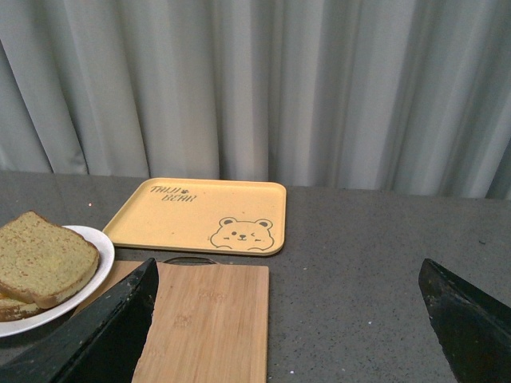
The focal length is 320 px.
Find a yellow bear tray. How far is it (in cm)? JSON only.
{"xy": [208, 215], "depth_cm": 60.7}
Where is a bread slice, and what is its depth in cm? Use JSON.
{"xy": [49, 261], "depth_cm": 40.6}
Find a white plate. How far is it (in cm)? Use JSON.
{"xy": [13, 327], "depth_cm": 36.3}
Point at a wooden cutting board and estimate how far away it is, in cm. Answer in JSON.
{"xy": [208, 331], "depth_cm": 36.7}
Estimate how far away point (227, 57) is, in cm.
59.4
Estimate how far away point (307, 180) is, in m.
0.701
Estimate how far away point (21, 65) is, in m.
0.602
